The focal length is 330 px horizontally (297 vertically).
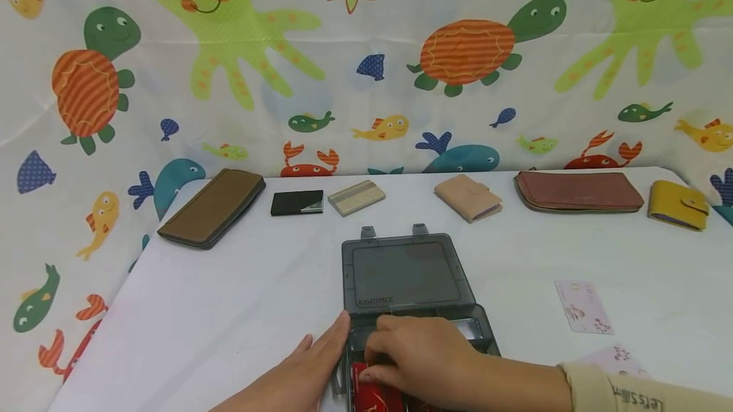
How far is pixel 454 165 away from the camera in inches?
28.27

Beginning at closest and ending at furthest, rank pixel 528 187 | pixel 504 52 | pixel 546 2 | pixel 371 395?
pixel 371 395 → pixel 546 2 → pixel 504 52 → pixel 528 187

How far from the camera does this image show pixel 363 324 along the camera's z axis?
1.473 ft

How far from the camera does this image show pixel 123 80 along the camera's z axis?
51.2 cm

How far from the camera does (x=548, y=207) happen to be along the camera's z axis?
59.4 cm

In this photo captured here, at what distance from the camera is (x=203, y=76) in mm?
539

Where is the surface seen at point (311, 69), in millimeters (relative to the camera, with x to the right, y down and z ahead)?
(-89, -245, 542)

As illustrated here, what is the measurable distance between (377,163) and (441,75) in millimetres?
230

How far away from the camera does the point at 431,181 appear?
2.167ft

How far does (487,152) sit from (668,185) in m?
0.32

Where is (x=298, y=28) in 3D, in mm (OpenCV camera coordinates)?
(-101, -291, 493)

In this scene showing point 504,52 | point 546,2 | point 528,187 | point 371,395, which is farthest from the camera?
point 528,187

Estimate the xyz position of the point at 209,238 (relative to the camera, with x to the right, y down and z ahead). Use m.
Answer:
(-0.265, 0.061, 0.555)

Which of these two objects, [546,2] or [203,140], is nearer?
[546,2]

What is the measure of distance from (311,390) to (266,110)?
488mm

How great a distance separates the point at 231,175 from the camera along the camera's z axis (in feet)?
2.18

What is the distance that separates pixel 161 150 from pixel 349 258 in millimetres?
422

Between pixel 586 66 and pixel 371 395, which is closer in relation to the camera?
pixel 371 395

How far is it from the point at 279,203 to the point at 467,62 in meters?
0.42

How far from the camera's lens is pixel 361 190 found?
0.65m

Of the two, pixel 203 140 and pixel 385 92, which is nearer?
pixel 385 92

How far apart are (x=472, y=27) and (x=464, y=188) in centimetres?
29.1

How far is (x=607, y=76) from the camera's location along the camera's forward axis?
0.57 metres
